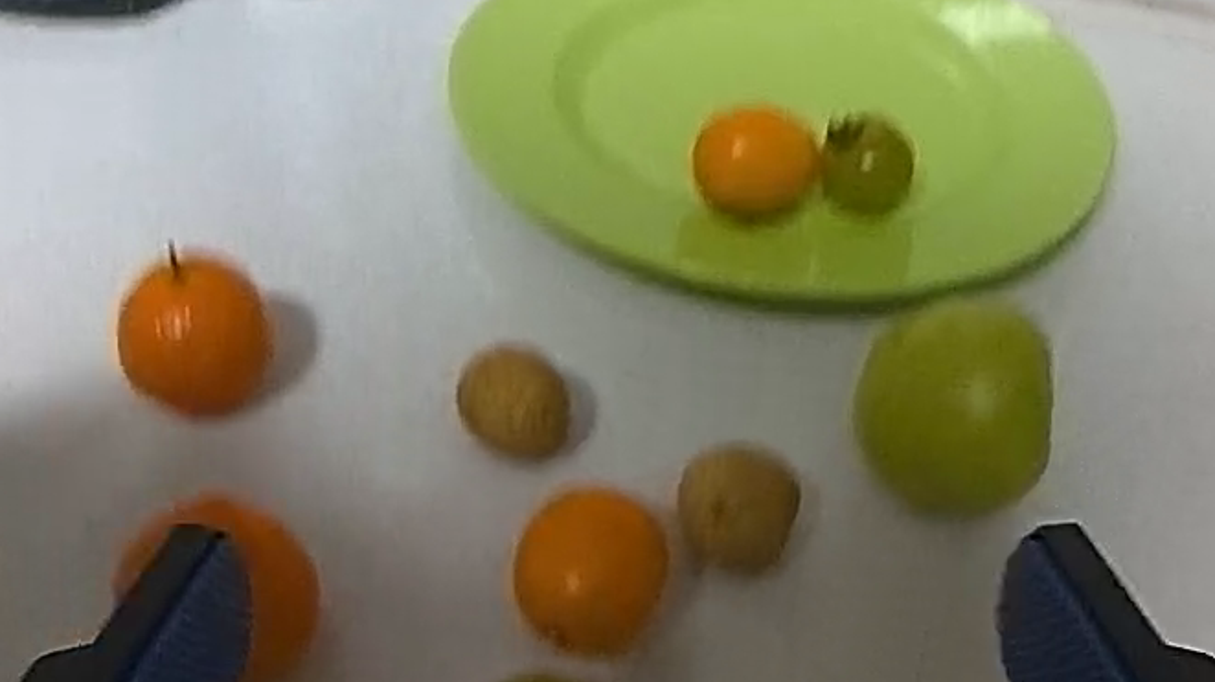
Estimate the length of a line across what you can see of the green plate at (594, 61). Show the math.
True size: about 21.7 cm
Opposite edges: (452, 103), (1115, 123)
Apparent size = sqrt((1115 - 452)^2 + (123 - 103)^2) = 663 px
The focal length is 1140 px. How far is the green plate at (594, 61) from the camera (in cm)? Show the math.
Depth = focal length * true size / apparent size = 1140 * 21.7 / 663 = 37.3 cm
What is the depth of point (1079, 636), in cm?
9.3
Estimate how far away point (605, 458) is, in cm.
26.8
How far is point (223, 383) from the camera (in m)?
0.262
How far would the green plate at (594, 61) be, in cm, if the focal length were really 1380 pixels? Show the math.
Depth = focal length * true size / apparent size = 1380 * 21.7 / 663 = 45.2 cm
